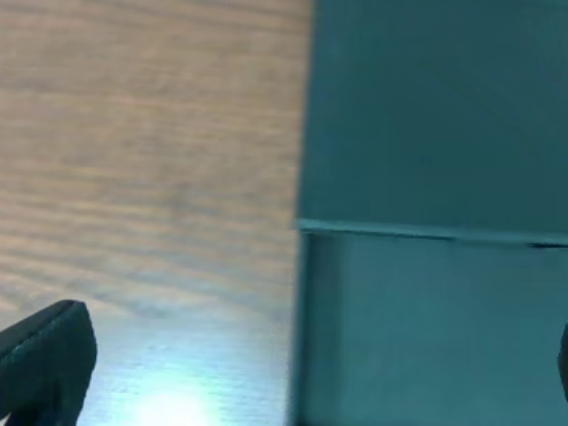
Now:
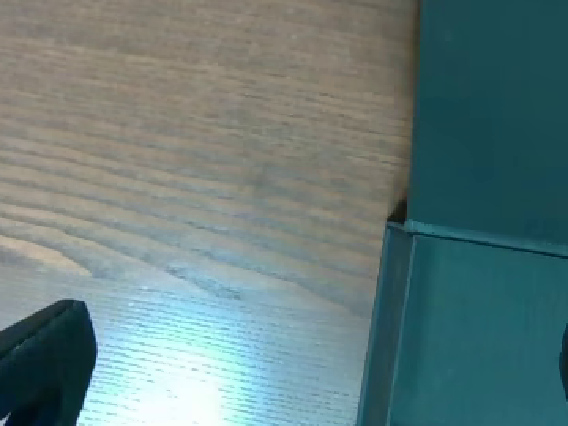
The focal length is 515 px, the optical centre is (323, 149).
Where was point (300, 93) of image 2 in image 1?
[209, 116]
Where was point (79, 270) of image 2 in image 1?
[5, 305]
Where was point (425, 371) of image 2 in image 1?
[347, 369]
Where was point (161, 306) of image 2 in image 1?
hidden
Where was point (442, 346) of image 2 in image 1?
[362, 343]
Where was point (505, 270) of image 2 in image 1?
[415, 264]
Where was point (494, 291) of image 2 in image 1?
[406, 284]
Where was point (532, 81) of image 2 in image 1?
[415, 84]
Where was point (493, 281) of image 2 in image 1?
[404, 276]
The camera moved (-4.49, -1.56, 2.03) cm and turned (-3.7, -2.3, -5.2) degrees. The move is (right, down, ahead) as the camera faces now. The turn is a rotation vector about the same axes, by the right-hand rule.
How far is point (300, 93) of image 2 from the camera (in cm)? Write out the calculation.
Match in image 1: (209, 116)
Lens distortion: small
With the camera's turn undone = (209, 116) rotated by (3.7, 2.3, 5.2) degrees = (235, 74)
Parallax in x = 235 - 300 = -65 px
Pixels from centre = 235 - 323 = -88 px
Depth = (focal length × move right - pixels from centre × move ahead) / parallax = (515 × (-4.49) - (-88) × 2.03) / (-65) = (-2312.35 - (-178.64)) / (-65) = -2133.71 / (-65) = 32.8 cm
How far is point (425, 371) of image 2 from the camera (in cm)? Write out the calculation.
Match in image 1: (347, 369)
Lens distortion: small
With the camera's turn undone = (347, 369) rotated by (3.7, 2.3, 5.2) degrees = (349, 333)
Parallax in x = 349 - 425 = -76 px
Pixels from centre = 349 - 323 = 26 px
Depth = (focal length × move right - pixels from centre × move ahead) / parallax = (515 × (-4.49) - 26 × 2.03) / (-76) = (-2312.35 - 52.78) / (-76) = -2365.13 / (-76) = 31.1 cm
